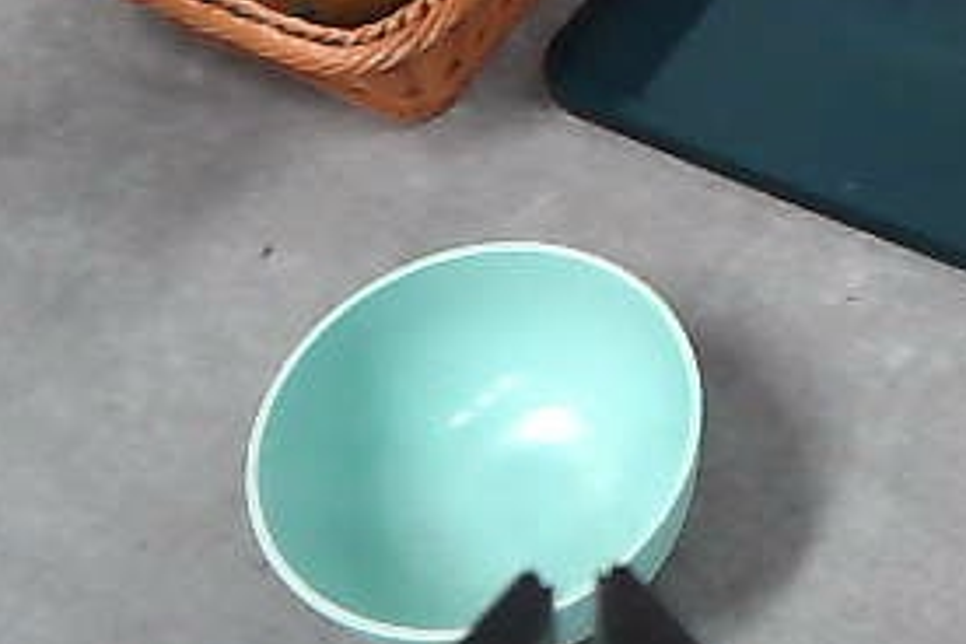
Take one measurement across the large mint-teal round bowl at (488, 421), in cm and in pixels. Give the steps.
Physical span ≈ 11.9 cm
Edge pixels: (247, 470), (696, 427)
Apparent span = √((696 − 247)² + (470 − 427)²) = 451 px
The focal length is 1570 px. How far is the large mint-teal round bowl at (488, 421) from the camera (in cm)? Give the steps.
Distance = focal length × physical span / apparent span = 1570 × 11.9 / 451 = 41.4 cm
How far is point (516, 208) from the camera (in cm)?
52.0
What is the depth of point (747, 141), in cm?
51.1
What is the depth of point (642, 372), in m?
0.423
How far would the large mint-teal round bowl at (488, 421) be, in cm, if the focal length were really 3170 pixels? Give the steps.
Distance = focal length × physical span / apparent span = 3170 × 11.9 / 451 = 83.6 cm
